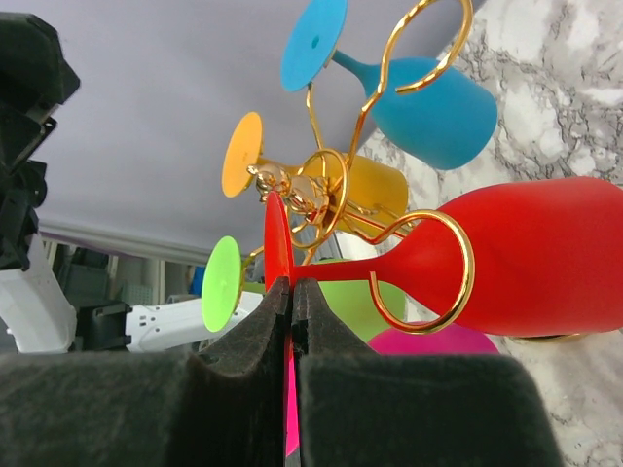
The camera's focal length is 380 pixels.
> Range to the spot at x=189, y=404? [inches] Reply in plain English.
About 1.2 inches.
> Roughly how much farther back than the spot at x=43, y=95 is the spot at x=204, y=180? [inches] Reply in plain English.
By about 19.7 inches.
> How far does the spot at x=598, y=150 lie from the point of view of this shot? [inches] Reply in plain English.
The depth is 14.9 inches.
